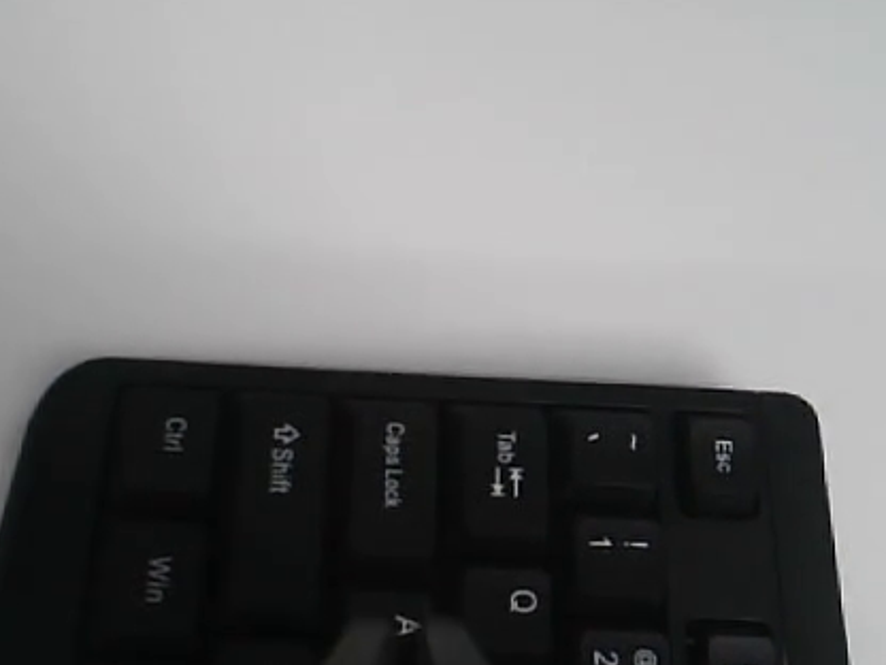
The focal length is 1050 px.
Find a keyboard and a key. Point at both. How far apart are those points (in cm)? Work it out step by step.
Keyboard: pixel (627, 540), depth: about 17.4 cm
Key: pixel (286, 431), depth: about 17.7 cm
Difference across the image: about 6.0 cm
Depth difference = 17.7 - 17.4 = 0.3 cm
Total distance = sqrt(difference across the image^2 + depth difference^2) = sqrt(6.0^2 + 0.3^2) = 6.0 cm
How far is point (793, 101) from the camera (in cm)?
23.8
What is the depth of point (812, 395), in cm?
21.2
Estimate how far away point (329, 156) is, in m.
0.22
